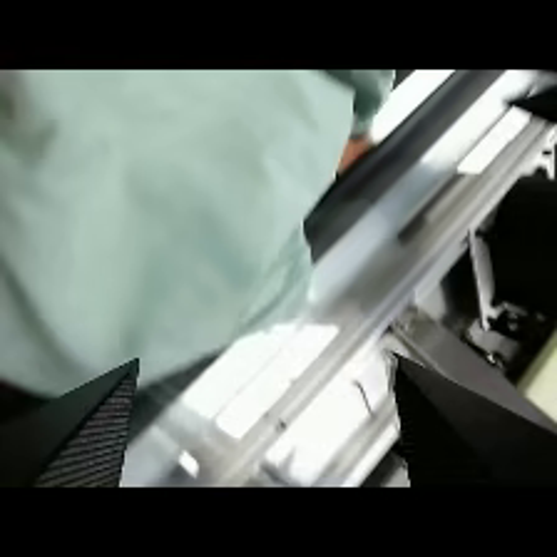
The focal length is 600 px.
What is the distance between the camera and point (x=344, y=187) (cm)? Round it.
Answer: 46 centimeters or so.
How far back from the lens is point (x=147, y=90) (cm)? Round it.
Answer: The camera is 31 centimeters from point (x=147, y=90).
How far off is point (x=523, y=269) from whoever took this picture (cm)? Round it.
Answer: About 57 centimeters from the camera.
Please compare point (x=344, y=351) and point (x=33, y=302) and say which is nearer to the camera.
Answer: Point (x=33, y=302) is the nearer one.
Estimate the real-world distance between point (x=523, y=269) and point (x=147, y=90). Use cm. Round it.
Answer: 41 centimeters or so.
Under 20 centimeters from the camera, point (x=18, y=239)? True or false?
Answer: False
